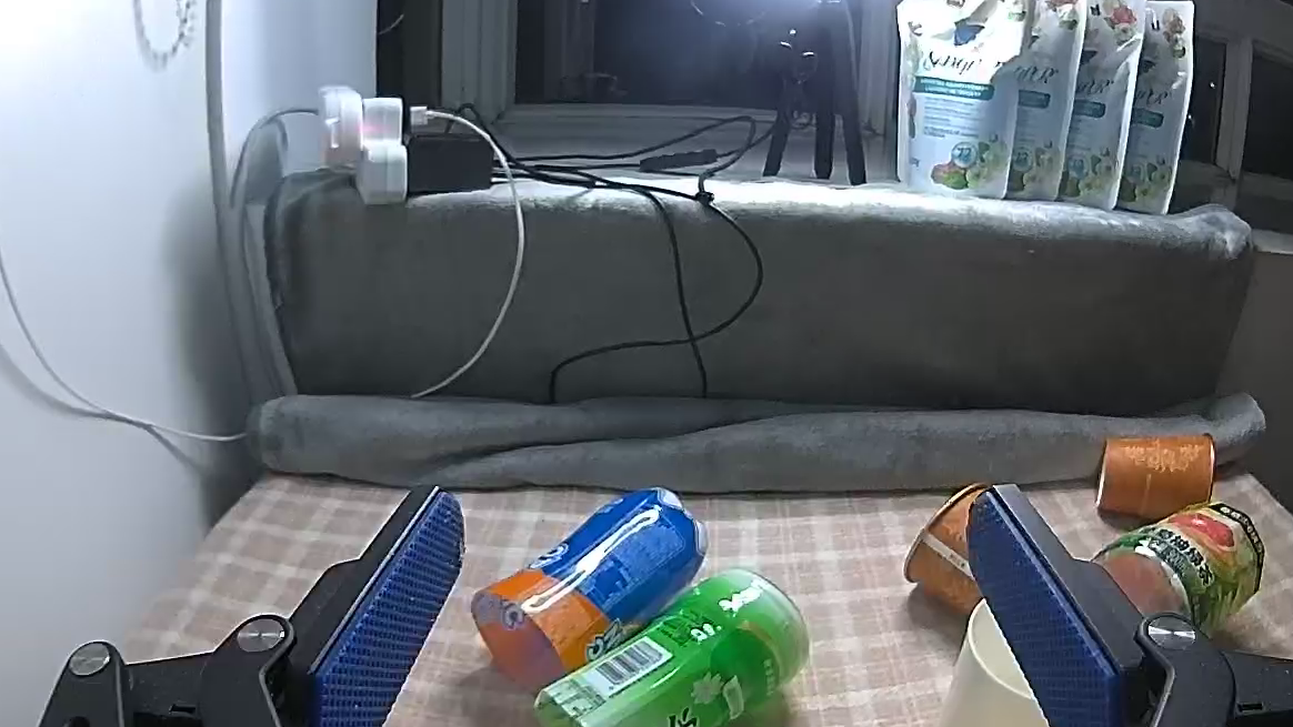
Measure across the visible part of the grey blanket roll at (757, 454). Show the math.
Real size ≈ 6.2 cm
Edges: (757, 402), (757, 491)
Size in the image = 491 − 402 = 89 px
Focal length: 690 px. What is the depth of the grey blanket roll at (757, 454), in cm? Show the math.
Depth = focal length × real size ÷ size in the image = 690 × 6.2 ÷ 89 = 48.1 cm
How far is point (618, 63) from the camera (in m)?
1.154
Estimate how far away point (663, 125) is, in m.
1.171
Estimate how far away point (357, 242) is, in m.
0.437
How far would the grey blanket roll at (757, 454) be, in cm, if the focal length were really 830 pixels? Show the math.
Depth = focal length × real size ÷ size in the image = 830 × 6.2 ÷ 89 = 57.8 cm
